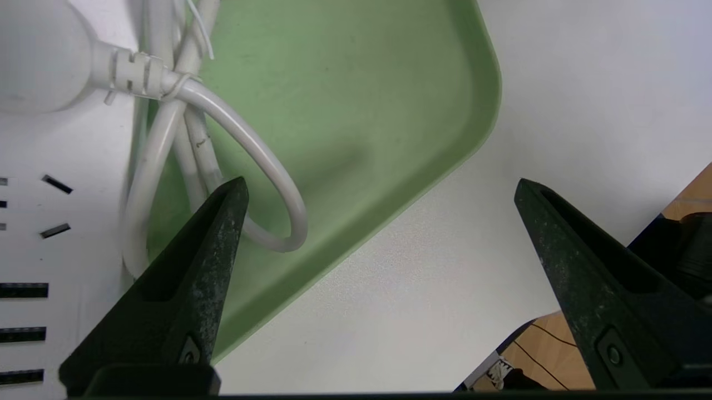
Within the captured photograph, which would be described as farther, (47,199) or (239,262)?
(239,262)

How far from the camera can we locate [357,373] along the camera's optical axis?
203 millimetres

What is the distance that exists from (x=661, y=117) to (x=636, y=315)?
0.28 metres

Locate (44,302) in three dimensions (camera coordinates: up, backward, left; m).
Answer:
(-0.030, -0.108, 0.094)

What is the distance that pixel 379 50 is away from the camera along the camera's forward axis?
0.17 metres

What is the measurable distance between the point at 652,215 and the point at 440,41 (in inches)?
9.78

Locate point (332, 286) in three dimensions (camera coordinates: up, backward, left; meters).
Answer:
(-0.043, -0.185, 0.012)

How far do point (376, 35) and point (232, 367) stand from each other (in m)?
0.17

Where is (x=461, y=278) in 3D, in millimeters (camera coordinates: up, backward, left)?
(-47, -220, -65)

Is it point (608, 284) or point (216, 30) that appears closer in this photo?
point (608, 284)

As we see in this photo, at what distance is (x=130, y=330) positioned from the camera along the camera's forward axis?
0.220ft

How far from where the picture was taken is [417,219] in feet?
0.65

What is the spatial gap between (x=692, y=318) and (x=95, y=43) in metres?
0.15

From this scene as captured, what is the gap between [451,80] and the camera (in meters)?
0.19

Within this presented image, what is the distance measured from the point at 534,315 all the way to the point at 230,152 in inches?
9.24

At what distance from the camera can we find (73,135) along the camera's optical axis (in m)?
0.10

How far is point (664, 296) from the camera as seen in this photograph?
7.4cm

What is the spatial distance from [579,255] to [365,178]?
0.346 ft

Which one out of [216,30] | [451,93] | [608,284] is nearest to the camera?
[608,284]

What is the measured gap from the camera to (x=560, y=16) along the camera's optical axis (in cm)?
21.0

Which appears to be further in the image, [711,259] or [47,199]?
[711,259]

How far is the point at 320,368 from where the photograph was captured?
0.631ft

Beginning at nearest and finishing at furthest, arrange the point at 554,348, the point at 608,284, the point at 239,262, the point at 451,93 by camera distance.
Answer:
1. the point at 608,284
2. the point at 239,262
3. the point at 451,93
4. the point at 554,348
